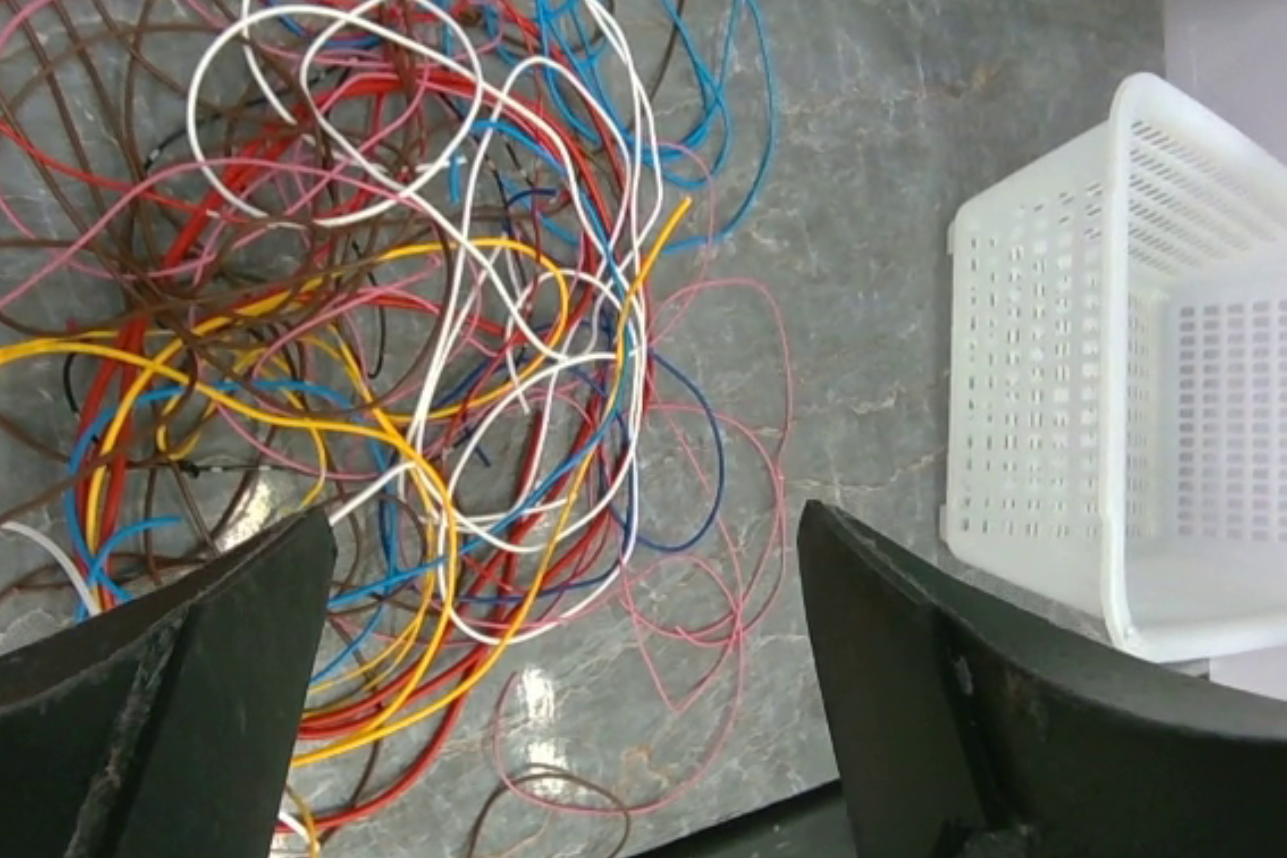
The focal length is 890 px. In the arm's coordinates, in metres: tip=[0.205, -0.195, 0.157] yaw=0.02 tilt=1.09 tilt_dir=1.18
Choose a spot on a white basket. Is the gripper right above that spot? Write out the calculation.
White basket: pixel (1117, 377)
Going straight down, the gripper lands at: (276, 511)
Offset right in the picture: about 0.315 m
Offset up in the picture: about 0.050 m
Picture right, in the arm's axes = (cos(yaw), sin(yaw)) = (cos(0.02), sin(0.02)) = (1.000, 0.020)
Picture up, in the arm's axes = (-sin(yaw), cos(yaw)) = (-0.020, 1.000)
Move = offset right * picture right + offset up * picture up = 0.315 * (1.000, 0.020) + 0.050 * (-0.020, 1.000) = (0.314, 0.056) m
Target = tip + move = (0.205, -0.195) + (0.314, 0.056) = (0.519, -0.139) m
Length of the move = sqrt(0.314^2 + 0.056^2) = 0.319 m
Lined up (within 0.02 m)? 0.319 >= 0.02, so no
